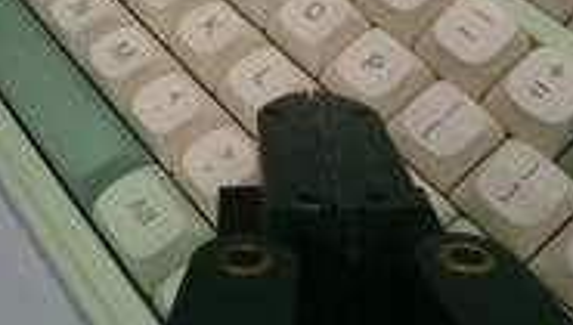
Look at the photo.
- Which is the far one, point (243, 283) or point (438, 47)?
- point (438, 47)
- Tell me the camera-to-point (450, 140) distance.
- 13.1 cm
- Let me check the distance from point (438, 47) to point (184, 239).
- 6.5 cm
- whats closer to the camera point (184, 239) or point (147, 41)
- point (184, 239)
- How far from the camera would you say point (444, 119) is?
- 13.3 cm
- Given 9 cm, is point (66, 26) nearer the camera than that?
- no
